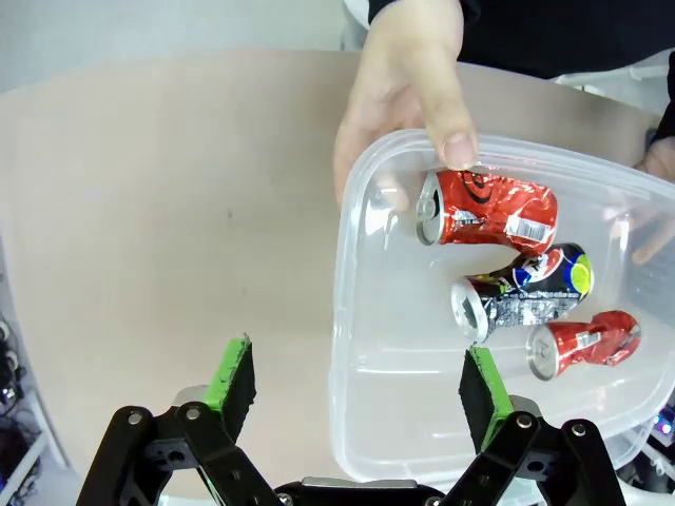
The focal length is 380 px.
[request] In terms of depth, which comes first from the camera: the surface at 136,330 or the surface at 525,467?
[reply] surface at 525,467
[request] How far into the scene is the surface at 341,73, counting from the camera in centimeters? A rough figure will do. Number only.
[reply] 36
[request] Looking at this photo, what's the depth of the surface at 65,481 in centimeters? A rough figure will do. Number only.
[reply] 142
